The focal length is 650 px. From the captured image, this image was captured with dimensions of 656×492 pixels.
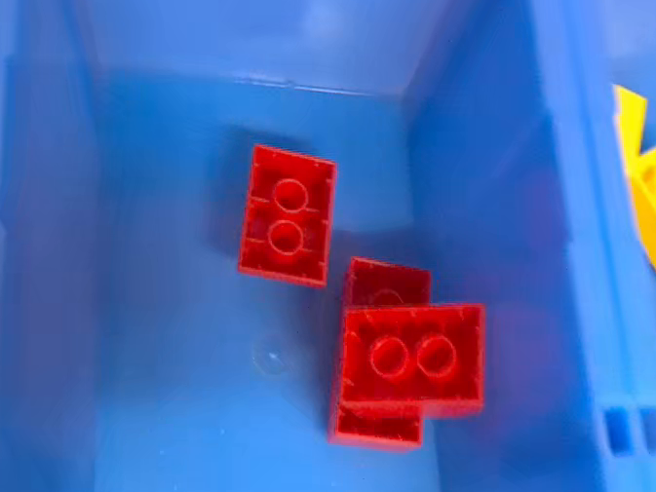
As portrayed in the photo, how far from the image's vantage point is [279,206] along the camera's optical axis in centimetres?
24.8

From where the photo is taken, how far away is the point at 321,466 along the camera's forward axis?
0.241m

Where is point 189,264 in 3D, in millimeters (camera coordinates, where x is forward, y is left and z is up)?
(260, 51, -8)

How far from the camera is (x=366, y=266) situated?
250mm

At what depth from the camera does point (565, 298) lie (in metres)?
0.167

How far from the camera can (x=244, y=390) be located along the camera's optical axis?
247 mm

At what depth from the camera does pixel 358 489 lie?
240mm

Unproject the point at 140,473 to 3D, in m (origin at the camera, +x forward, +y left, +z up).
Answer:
(0.230, 0.065, -0.075)

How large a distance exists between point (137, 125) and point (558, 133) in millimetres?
168

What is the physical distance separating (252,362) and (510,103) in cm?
12.6

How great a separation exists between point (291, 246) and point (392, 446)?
7.8 cm

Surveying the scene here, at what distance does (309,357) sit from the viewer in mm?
255

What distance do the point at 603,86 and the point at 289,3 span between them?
0.118 meters

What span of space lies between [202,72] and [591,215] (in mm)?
174

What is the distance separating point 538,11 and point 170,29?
139 mm

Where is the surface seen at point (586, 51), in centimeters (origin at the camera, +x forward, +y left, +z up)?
(19.2, -7.5, 5.1)

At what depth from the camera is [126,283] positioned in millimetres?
254

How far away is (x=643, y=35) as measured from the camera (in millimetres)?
273
